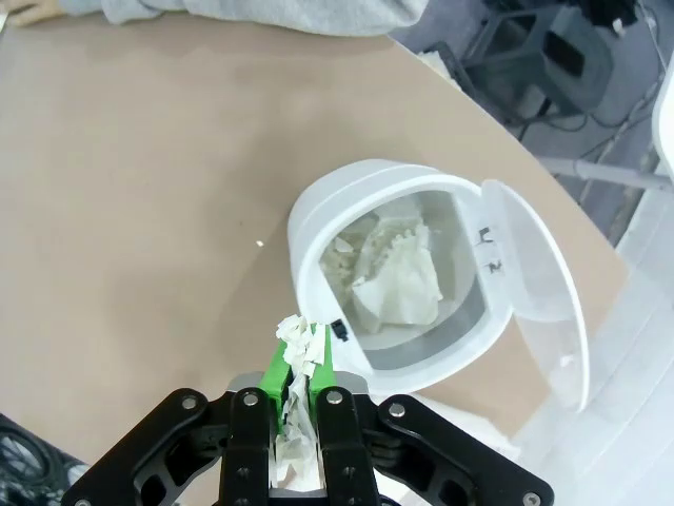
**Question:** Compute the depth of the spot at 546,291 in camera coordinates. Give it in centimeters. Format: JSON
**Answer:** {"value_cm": 14.1}

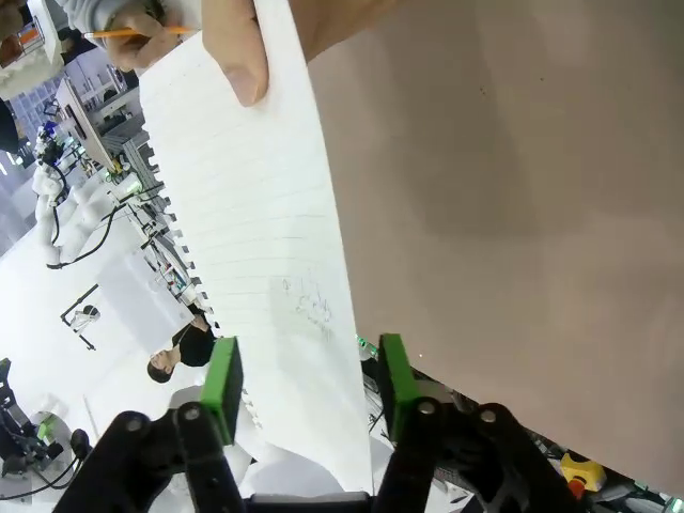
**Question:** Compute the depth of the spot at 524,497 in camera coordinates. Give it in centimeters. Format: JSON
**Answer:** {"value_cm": 7.3}

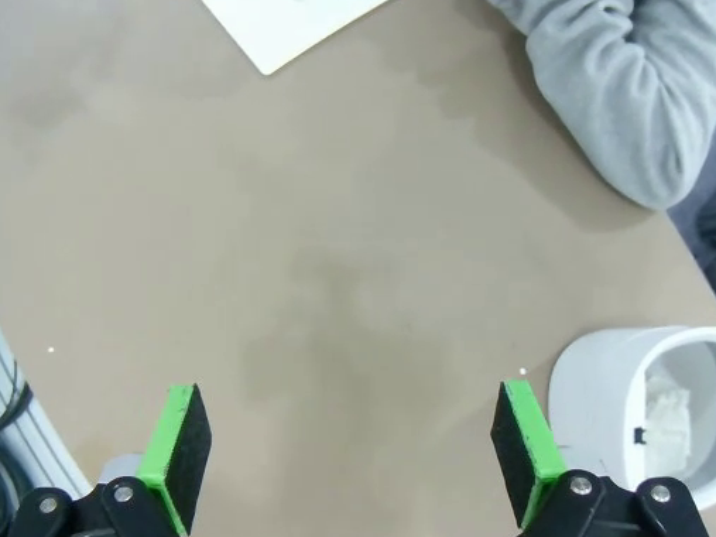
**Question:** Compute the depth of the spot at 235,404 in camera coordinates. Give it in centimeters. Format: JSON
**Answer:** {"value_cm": 41.4}

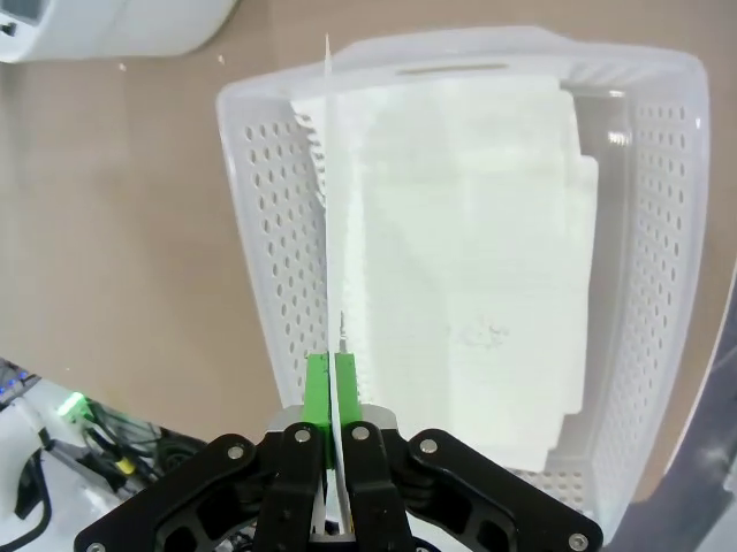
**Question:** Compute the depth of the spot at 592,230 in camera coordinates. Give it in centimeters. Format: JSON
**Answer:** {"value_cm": 21.3}

